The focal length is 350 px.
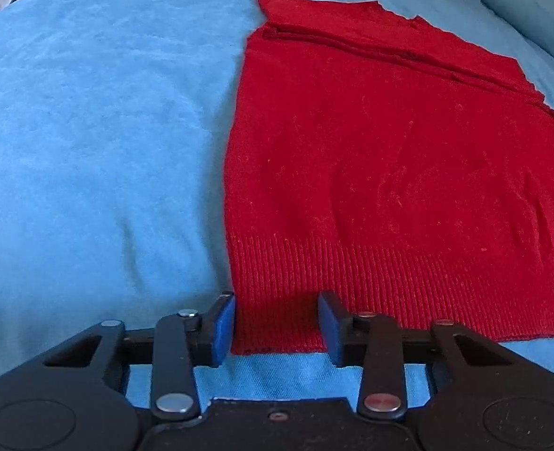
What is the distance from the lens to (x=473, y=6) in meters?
0.816

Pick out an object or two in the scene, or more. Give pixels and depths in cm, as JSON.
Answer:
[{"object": "blue bed", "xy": [70, 129], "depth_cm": 22.4}, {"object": "red sweater", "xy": [401, 176], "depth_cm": 24.4}]

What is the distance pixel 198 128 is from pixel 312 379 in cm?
19.0

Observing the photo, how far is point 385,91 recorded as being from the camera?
32.0 centimetres

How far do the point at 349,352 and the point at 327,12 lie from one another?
19.61 inches

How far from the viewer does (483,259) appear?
0.679 feet

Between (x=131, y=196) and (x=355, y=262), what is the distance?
0.137m

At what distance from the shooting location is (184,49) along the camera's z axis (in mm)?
324

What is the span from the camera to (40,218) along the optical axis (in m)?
0.174

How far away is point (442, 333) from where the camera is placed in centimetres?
8.9

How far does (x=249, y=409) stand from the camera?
0.061 m

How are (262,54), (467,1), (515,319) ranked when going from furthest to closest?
(467,1) > (262,54) > (515,319)

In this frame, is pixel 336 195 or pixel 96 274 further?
pixel 336 195

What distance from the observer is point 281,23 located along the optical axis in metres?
0.382

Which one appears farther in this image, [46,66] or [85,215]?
[46,66]

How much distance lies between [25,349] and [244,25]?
1.339ft

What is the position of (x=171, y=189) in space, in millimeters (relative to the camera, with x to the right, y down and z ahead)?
(-65, -22, 208)

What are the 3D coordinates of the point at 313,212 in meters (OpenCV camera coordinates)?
(0.022, -0.008, 0.212)
